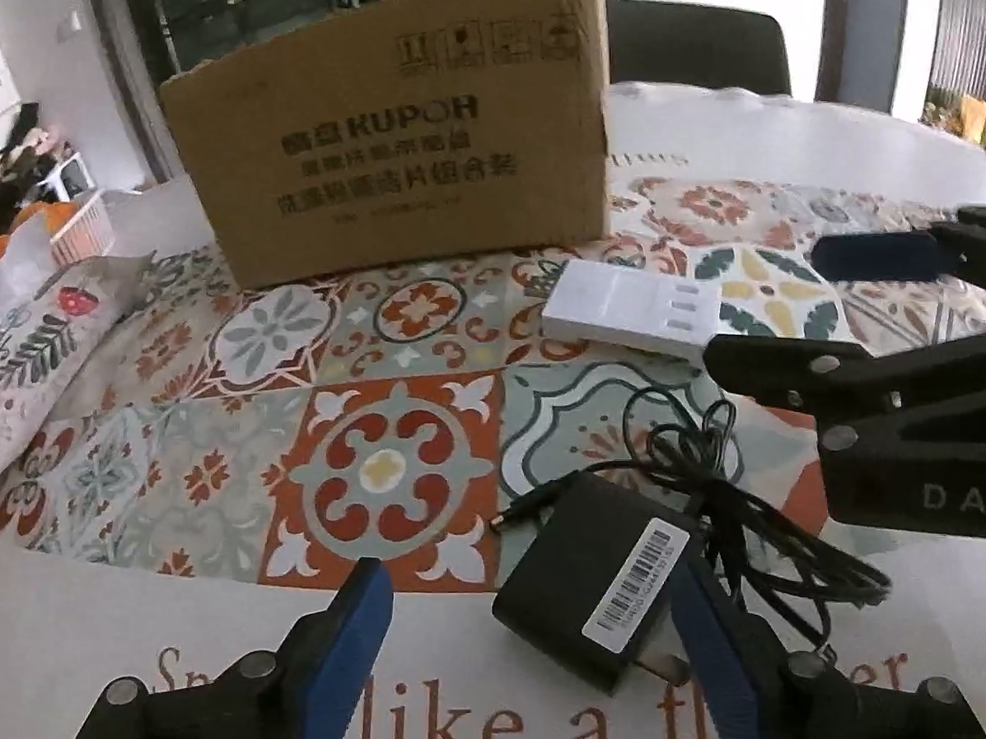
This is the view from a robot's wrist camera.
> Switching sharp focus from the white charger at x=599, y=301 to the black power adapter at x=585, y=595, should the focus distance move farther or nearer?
Nearer.
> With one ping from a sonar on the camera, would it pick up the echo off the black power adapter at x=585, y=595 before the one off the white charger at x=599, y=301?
Yes.
